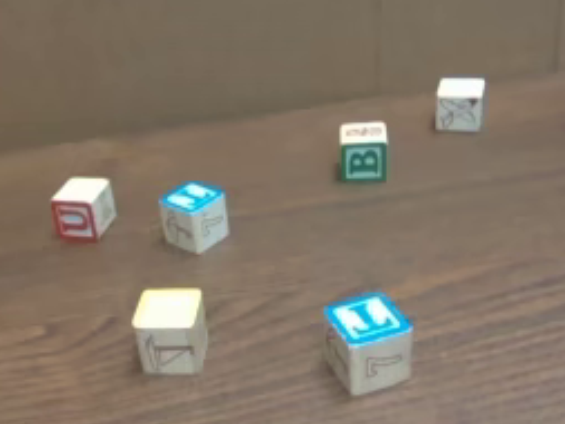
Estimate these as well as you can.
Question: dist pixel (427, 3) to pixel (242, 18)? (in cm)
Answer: approx. 14.5 cm

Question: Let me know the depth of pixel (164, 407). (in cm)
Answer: approx. 32.6 cm

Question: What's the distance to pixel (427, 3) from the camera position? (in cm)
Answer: approx. 59.5 cm

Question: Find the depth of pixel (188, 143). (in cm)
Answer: approx. 56.9 cm

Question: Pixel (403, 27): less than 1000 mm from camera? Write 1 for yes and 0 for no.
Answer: 1

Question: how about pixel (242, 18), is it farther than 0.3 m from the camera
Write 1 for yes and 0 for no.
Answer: 1

